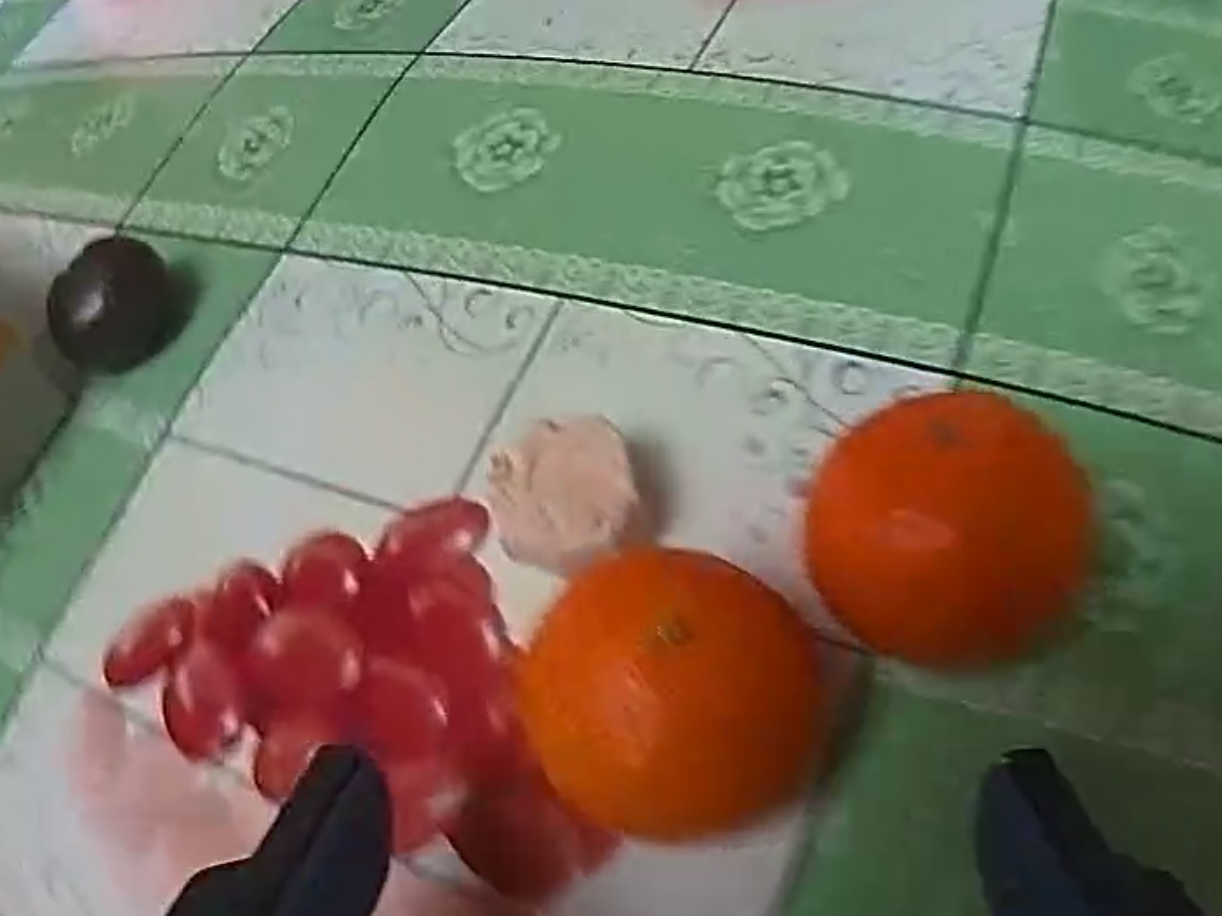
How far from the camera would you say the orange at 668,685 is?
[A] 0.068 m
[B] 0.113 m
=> B
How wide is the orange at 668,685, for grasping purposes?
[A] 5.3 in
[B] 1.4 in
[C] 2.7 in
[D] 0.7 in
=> B
